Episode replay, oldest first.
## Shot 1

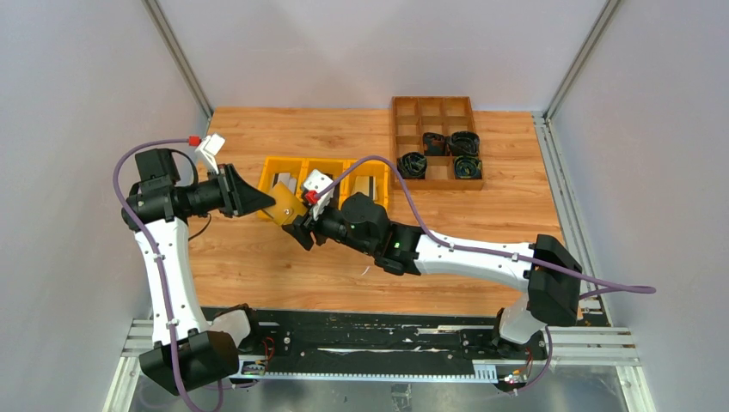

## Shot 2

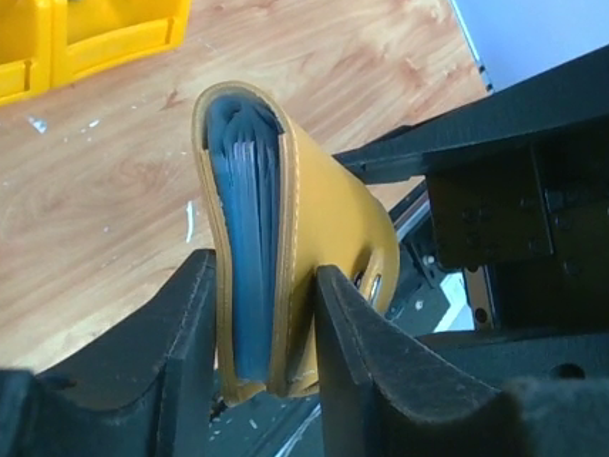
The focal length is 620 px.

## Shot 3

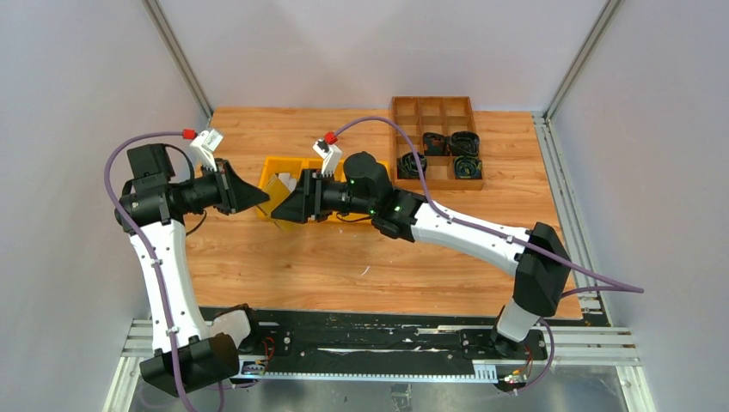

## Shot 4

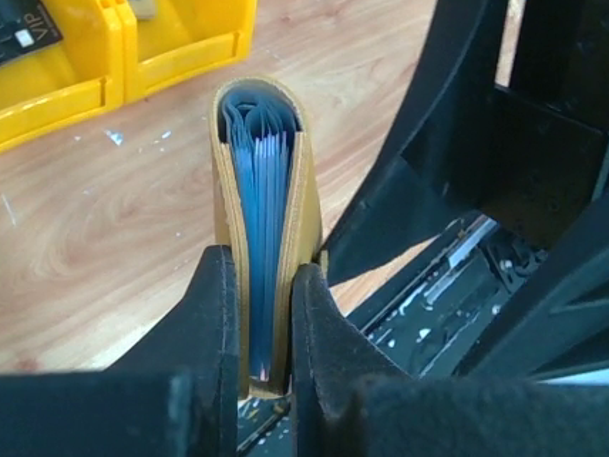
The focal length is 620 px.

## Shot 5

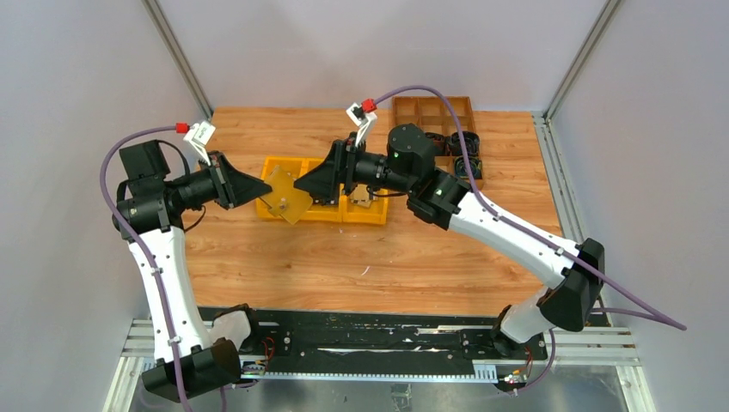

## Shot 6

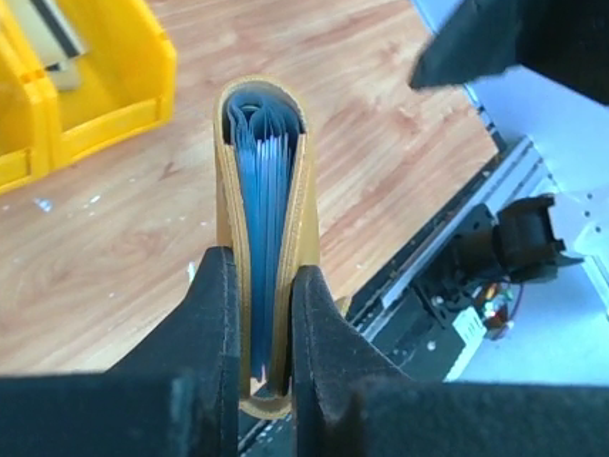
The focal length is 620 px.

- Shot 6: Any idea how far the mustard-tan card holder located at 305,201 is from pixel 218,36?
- About 52.7 cm
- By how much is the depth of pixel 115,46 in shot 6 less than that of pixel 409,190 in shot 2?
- 20.3 cm
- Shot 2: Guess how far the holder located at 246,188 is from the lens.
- About 13.4 cm
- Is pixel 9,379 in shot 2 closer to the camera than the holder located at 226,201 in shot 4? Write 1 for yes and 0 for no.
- 1
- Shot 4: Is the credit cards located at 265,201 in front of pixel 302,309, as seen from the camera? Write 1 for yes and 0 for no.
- 0
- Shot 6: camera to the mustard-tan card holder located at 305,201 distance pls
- About 13.6 cm
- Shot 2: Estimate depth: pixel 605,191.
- About 20.6 cm
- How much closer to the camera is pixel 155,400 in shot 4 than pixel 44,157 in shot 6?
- 38.9 cm
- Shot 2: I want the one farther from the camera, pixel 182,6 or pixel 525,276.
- Pixel 182,6
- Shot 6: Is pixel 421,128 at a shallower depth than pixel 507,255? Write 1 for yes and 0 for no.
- 0
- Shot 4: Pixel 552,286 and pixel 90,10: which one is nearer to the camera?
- Pixel 552,286
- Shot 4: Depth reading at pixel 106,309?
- About 42.9 cm
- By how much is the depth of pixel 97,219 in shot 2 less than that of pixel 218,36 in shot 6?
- 18.3 cm
